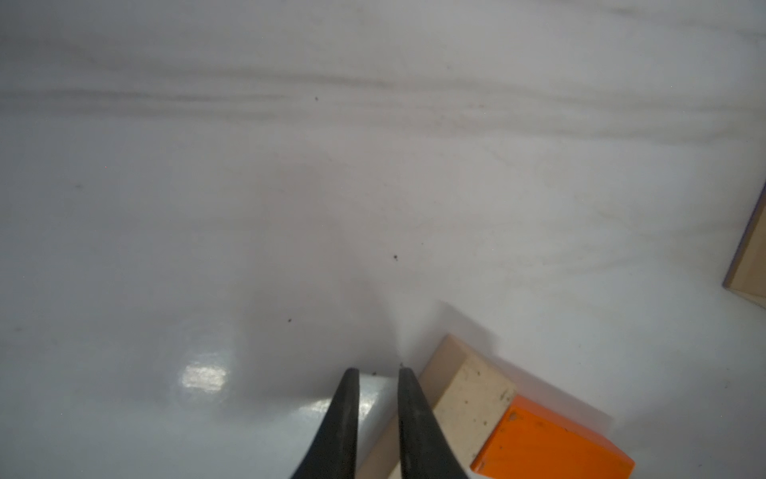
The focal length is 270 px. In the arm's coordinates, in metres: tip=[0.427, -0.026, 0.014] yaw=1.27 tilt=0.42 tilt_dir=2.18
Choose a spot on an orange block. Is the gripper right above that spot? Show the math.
Orange block: at (538, 446)
Going straight down, the gripper lands at: (376, 377)
Error right in the picture ≈ 0.061 m
Error up in the picture ≈ -0.028 m
Picture right, in the arm's axes = (cos(yaw), sin(yaw)) = (cos(1.27), sin(1.27)) = (0.296, 0.955)
Picture up, in the arm's axes = (-sin(yaw), cos(yaw)) = (-0.955, 0.296)
Move = error right * picture right + error up * picture up = 0.061 * (0.296, 0.955) + (-0.028) * (-0.955, 0.296) = (0.045, 0.050) m
New position = tip + move = (0.427, -0.026) + (0.045, 0.050) = (0.472, 0.024) m
Length of the move = sqrt(0.045^2 + 0.050^2) = 0.067 m
Lined up (within 0.02 m)? 0.067 >= 0.02, so no
